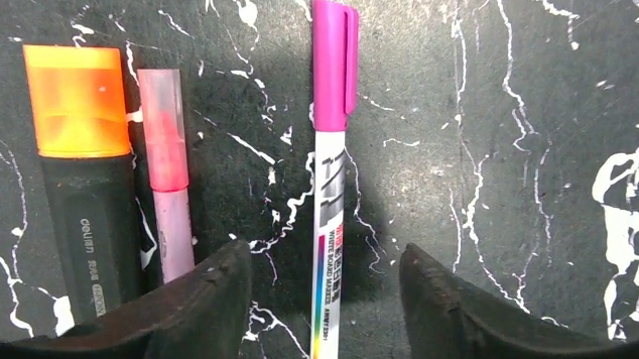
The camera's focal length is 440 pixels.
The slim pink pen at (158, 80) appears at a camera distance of fourteen centimetres.
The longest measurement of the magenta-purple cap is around four centimetres.
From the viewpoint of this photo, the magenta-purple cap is thirteen centimetres away.
